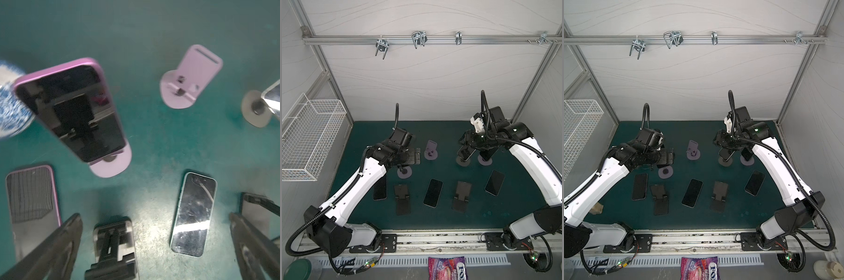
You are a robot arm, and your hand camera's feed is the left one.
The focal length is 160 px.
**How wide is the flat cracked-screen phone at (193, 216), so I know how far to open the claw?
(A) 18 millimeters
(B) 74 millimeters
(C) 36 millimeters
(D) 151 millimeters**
B

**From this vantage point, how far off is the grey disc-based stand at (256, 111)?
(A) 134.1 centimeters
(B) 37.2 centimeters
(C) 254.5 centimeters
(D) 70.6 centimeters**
B

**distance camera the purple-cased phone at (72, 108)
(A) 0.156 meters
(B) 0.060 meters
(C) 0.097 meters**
A

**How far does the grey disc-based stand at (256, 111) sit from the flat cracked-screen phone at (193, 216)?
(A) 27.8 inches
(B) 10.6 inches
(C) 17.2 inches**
B

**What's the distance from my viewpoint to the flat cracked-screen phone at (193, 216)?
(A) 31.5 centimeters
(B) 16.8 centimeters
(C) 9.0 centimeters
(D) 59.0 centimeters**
A

